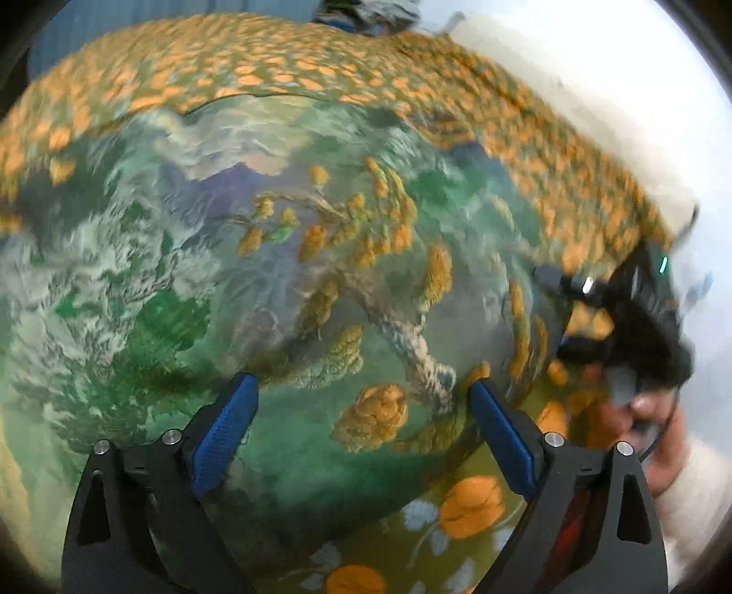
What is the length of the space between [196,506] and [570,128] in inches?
51.79

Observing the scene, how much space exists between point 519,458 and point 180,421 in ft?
0.39

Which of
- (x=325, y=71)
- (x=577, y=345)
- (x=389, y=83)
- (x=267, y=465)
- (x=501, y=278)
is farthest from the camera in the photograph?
(x=389, y=83)

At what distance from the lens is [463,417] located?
116 mm

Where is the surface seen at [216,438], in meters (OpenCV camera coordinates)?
(-0.043, 0.040, 0.068)

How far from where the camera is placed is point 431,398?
11.4cm

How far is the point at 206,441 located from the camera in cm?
6.4

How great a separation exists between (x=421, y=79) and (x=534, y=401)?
3.144 feet

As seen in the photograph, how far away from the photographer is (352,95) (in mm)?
370

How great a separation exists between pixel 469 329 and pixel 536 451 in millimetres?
75

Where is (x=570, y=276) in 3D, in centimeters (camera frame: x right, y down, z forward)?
(14.6, -1.9, 15.6)

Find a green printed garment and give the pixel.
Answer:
(275, 274)

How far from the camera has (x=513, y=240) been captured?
0.561ft

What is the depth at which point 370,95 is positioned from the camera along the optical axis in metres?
0.41

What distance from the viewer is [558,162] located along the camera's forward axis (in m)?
0.68

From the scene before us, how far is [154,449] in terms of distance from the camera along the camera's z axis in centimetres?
5.7

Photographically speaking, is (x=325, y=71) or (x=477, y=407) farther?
(x=325, y=71)

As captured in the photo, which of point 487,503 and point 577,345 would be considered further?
point 577,345

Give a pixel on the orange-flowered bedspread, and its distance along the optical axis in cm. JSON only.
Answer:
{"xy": [275, 69], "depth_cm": 34.5}
